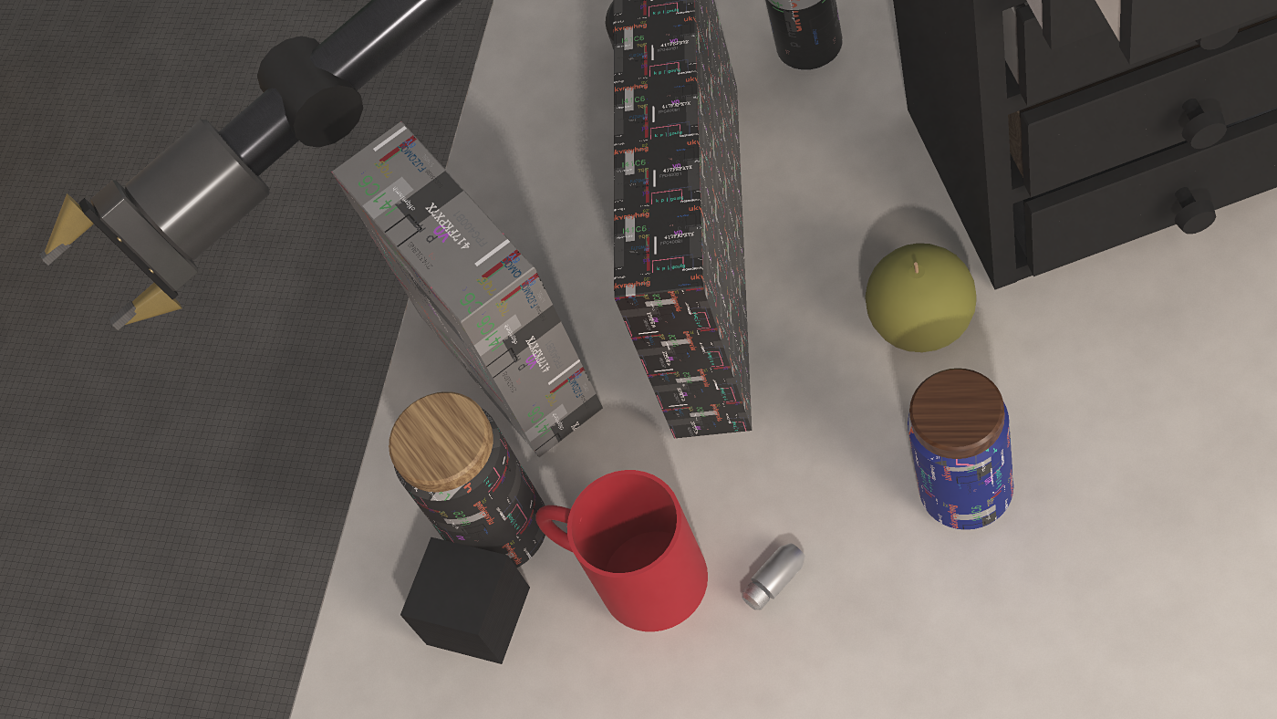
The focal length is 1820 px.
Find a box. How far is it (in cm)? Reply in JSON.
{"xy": [471, 286], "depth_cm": 116.9}
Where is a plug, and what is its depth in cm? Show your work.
Pixel: (773, 576)
Edge pixels: (748, 604), (798, 548)
Size in pixels = sqrt((798 - 748)^2 + (604 - 548)^2) = 75 px
True size: about 5.1 cm
Distance = focal length * true size / size in pixels = 1820 * 5.1 / 75 = 123.8 cm
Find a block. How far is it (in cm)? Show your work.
Pixel: (465, 599)
Edge pixels: (414, 580), (517, 618)
Size in pixels = sqrt((517 - 414)^2 + (618 - 580)^2) = 110 px
True size: about 7.7 cm
Distance = focal length * true size / size in pixels = 1820 * 7.7 / 110 = 127.4 cm
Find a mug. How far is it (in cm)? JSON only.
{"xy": [630, 540], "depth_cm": 127.6}
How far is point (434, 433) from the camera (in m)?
1.179
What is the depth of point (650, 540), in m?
1.273
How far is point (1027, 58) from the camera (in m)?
1.081
